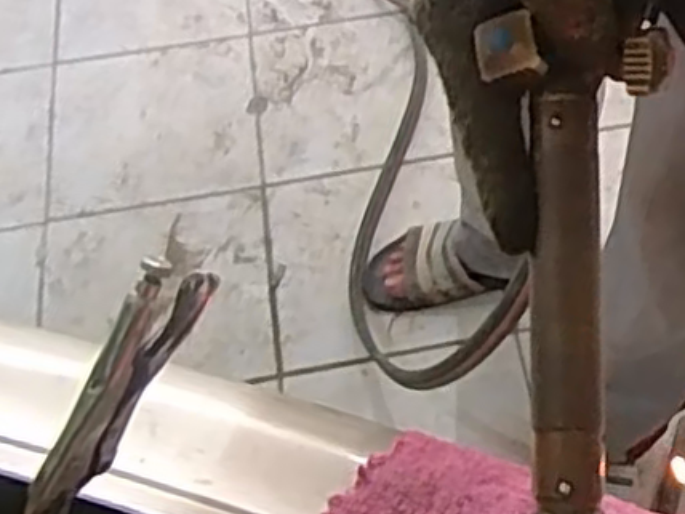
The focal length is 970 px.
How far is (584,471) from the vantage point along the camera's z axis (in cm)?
33.4

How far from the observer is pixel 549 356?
34.3 cm

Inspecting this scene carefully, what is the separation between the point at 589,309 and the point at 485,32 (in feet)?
0.352

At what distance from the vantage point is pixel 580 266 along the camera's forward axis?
34.3 cm

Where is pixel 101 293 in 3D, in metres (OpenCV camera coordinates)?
(-0.332, 0.052, 1.453)

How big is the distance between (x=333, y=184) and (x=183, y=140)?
0.884 feet

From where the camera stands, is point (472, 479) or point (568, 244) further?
point (472, 479)

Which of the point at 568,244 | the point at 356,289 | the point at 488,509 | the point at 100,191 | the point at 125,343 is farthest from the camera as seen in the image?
the point at 100,191

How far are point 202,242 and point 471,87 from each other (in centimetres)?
112.8

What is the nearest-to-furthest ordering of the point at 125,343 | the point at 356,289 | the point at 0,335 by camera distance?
the point at 125,343
the point at 0,335
the point at 356,289

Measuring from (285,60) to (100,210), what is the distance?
0.382 metres

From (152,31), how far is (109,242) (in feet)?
1.427

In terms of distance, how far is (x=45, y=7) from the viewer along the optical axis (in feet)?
6.035

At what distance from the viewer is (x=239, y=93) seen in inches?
63.62

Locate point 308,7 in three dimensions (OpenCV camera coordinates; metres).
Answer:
(-0.053, -0.427, 1.696)

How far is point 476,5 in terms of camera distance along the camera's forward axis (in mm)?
352

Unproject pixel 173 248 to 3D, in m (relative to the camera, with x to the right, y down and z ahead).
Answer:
(-0.236, -0.011, 1.461)

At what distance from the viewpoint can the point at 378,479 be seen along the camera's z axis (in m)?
0.502

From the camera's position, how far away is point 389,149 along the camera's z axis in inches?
58.01

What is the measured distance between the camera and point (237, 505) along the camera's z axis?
49.9cm

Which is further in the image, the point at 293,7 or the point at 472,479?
the point at 293,7

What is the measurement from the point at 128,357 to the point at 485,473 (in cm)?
19.8
